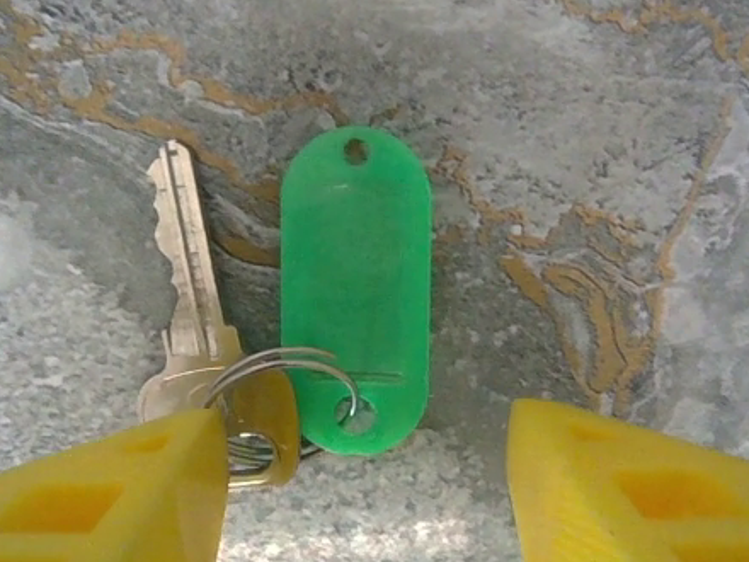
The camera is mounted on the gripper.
tool tip to the silver metal key at (184, 269), in tool frame
Options: 2.7 centimeters to the right; 1.7 centimeters up; 1.6 centimeters forward | 2.7 centimeters to the left; 1.7 centimeters up; 1.6 centimeters forward
2.7 centimeters to the left; 1.7 centimeters up; 1.6 centimeters forward
The bright-green oval plastic tag at (354, 288): how far in front of the fingers, along the direction the hand points?
1.2 centimeters.
From the wrist camera's point of view, how high or low is the bright-green oval plastic tag at (354, 288) relative to the gripper's aim?
1.7 centimeters up.
